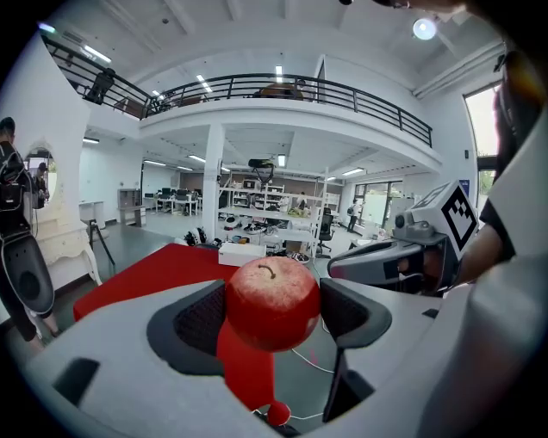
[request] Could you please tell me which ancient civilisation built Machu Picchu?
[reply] Machu Picchu was built by the Inca civilisation.
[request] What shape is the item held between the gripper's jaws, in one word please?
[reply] Round
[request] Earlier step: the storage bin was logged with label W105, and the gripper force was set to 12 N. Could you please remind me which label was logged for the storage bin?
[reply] It was label W105.
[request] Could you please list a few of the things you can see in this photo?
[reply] I can see a fruit held in a gripper, a red cloth-like surface, shelves, a balcony with a railing, and a few people.
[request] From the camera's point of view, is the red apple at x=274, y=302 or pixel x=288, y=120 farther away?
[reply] pixel x=288, y=120
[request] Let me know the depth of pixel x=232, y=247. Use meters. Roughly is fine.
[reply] 0.7 meters
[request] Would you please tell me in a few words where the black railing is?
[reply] Along the edge of the upper balcony
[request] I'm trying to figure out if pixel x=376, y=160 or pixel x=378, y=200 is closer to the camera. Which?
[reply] pixel x=376, y=160
